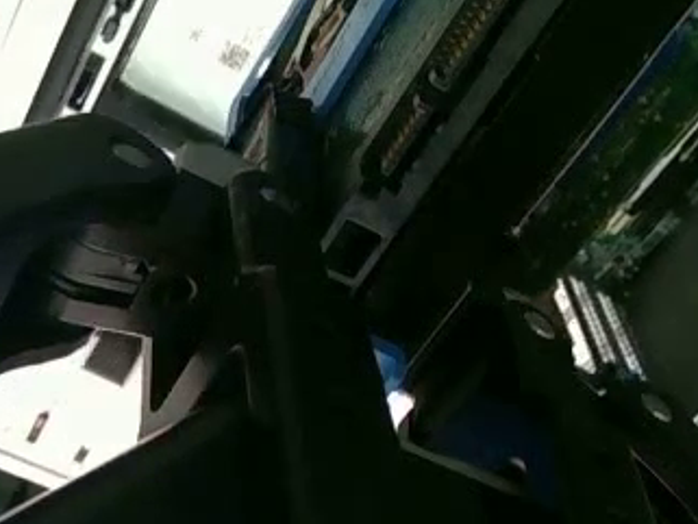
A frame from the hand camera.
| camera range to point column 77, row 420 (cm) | 66 |
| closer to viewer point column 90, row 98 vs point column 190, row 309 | point column 190, row 309 |
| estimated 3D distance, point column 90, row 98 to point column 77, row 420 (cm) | 39 |
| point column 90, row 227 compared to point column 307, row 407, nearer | point column 307, row 407 |
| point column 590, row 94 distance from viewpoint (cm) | 11 |
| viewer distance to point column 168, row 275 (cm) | 11 |
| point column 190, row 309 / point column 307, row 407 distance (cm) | 4 |
